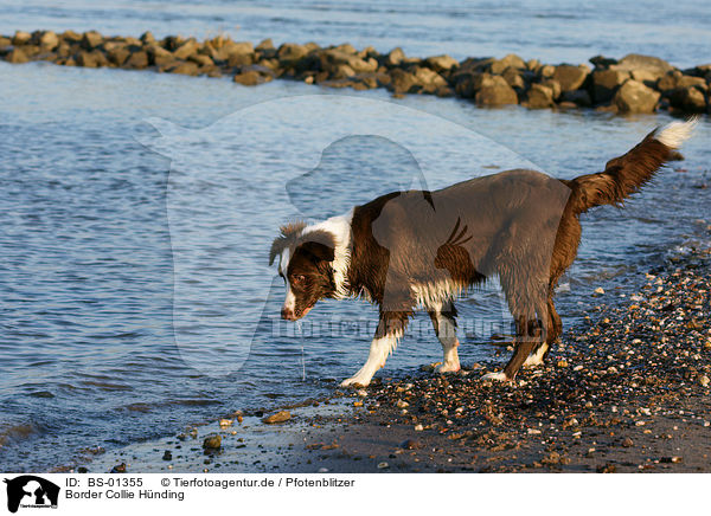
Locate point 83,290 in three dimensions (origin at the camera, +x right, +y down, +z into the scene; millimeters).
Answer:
(-3126, 375, 9781)

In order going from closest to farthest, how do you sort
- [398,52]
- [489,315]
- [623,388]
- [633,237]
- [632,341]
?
[623,388]
[632,341]
[489,315]
[633,237]
[398,52]

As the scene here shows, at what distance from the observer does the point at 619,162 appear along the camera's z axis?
7.20m

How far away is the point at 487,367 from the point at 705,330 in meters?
2.14

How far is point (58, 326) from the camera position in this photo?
8719 millimetres

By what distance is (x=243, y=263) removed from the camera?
10.9 metres

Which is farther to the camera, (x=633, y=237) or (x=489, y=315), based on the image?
(x=633, y=237)

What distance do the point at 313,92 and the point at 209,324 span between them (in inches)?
782

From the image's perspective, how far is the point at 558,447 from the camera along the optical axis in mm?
5566

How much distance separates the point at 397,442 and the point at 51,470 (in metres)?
2.34

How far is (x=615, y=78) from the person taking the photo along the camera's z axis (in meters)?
26.8

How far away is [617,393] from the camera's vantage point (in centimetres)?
665

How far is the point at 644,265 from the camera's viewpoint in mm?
11484

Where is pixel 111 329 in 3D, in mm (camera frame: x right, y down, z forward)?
(-2495, 734, 8719)

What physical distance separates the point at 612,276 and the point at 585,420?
215 inches

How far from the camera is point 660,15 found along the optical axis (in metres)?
59.5

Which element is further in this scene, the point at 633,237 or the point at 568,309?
the point at 633,237

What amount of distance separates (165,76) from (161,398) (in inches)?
971

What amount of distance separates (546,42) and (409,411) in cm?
3899

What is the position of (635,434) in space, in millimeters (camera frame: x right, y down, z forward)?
(1891, 1195, 5742)

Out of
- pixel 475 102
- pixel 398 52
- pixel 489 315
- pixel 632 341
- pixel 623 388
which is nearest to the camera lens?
pixel 623 388

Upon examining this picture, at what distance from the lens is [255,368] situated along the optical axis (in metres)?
7.92

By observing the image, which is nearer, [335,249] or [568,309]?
[335,249]
